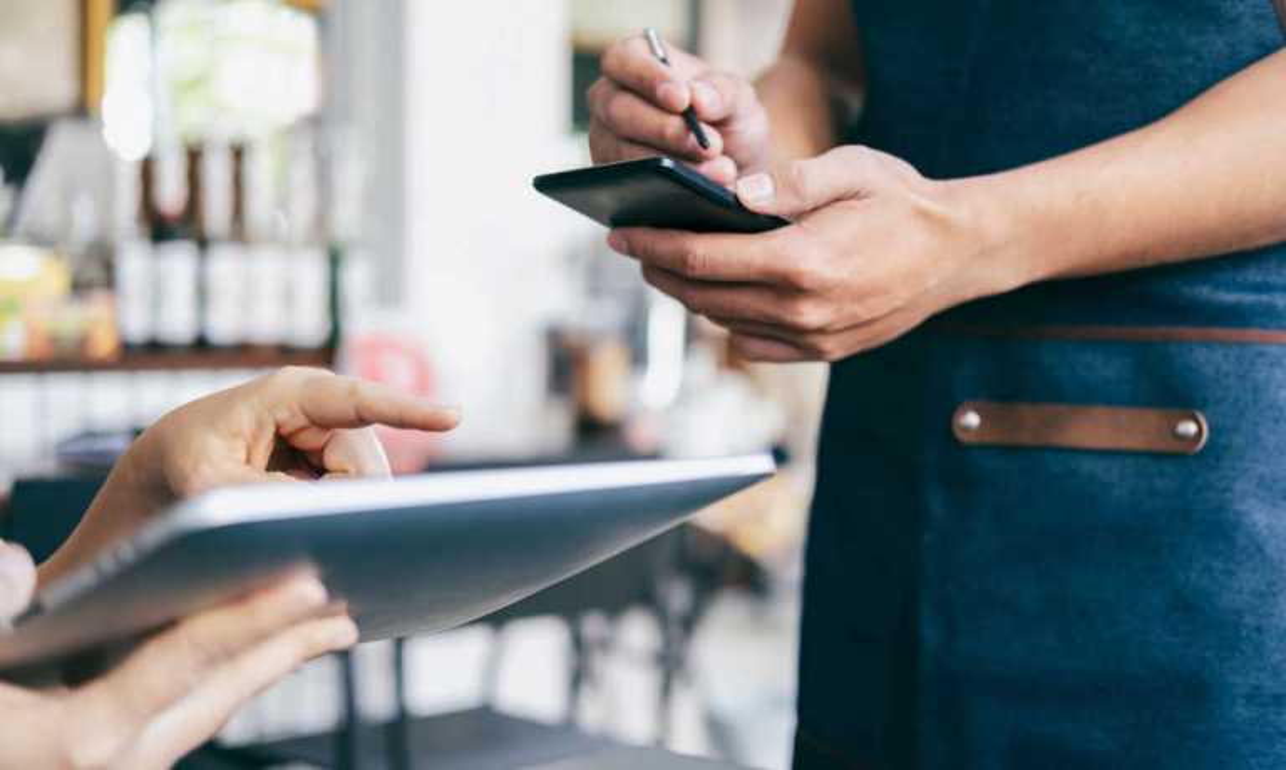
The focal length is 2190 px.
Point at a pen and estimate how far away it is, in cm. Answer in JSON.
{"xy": [689, 111], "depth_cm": 112.7}
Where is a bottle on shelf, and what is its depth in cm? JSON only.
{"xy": [307, 248], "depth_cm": 277.0}
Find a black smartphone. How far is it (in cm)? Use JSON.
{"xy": [653, 198], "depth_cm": 101.2}
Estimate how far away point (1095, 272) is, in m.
1.080
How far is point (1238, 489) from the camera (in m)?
1.062
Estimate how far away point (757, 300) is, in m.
1.049
